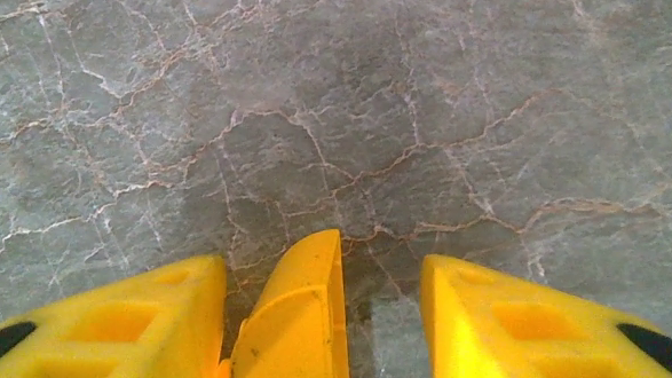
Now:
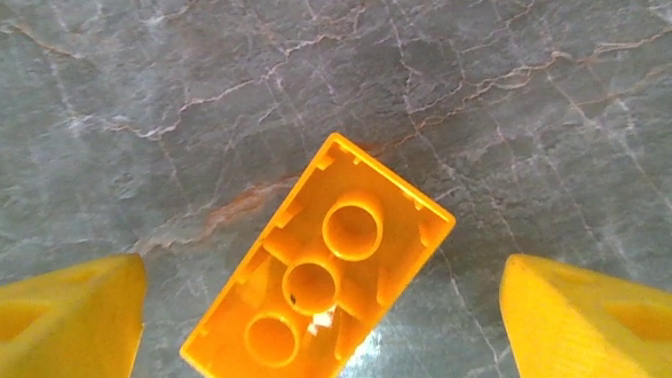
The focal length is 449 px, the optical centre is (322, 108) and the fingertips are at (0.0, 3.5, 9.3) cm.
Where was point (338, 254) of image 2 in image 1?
out of view
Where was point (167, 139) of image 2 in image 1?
out of view
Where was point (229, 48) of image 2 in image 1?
[58, 182]
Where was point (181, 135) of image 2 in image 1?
[4, 264]
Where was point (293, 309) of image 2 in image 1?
out of view
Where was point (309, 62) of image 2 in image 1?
[138, 206]
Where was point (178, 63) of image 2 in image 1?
[4, 190]
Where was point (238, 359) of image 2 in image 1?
out of view
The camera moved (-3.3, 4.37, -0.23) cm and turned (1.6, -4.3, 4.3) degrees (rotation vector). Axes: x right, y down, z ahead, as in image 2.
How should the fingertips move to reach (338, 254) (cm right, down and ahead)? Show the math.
Same point in image 1: out of view, so can't triangulate
Estimated depth ≈ 9.6 cm
Right of the camera = (x − centre x) × depth ÷ focal length = (338 − 322) × 9.6 ÷ 449 = 0.3 cm
Down from the camera = (y − centre y) × depth ÷ focal length = (254 − 108) × 9.6 ÷ 449 = 3.1 cm
Offset = (right, down, depth) − fingertips = (0.3, 3.1, 9.6) − (0.0, 3.5, 9.3) = (0.3, -0.4, 0.3) cm
Would closing now pinch that exact spot? yes
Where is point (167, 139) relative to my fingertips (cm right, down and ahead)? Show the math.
Same point in image 1: out of view, so can't triangulate
Estimated depth ≈ 12.7 cm
Right of the camera = (x − centre x) × depth ÷ focal length = (167 − 322) × 12.7 ÷ 449 = -4.4 cm
Down from the camera = (y − centre y) × depth ÷ focal length = (139 − 108) × 12.7 ÷ 449 = 0.9 cm
Offset = (right, down, depth) − fingertips = (-4.4, 0.9, 12.7) − (0.0, 3.5, 9.3) = (-4.4, -2.6, 3.4) cm
Would closing now pinch that exact spot? no
